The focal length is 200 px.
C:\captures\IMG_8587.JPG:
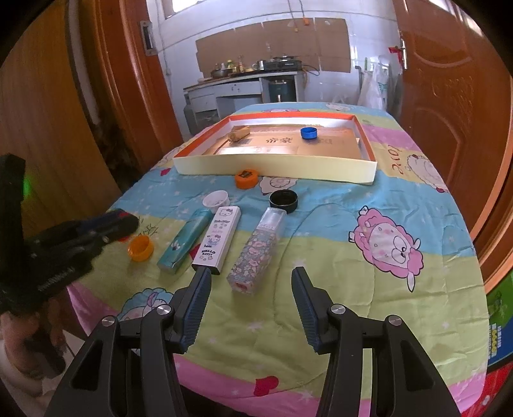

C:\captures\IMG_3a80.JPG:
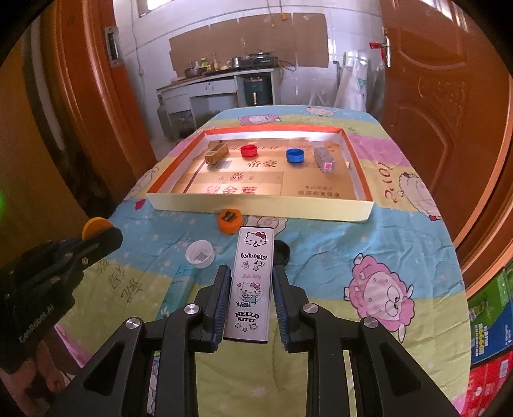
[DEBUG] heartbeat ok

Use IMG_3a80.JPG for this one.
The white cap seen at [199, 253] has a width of 32 mm.
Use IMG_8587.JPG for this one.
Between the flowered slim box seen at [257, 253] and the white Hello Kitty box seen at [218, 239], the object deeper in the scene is the white Hello Kitty box.
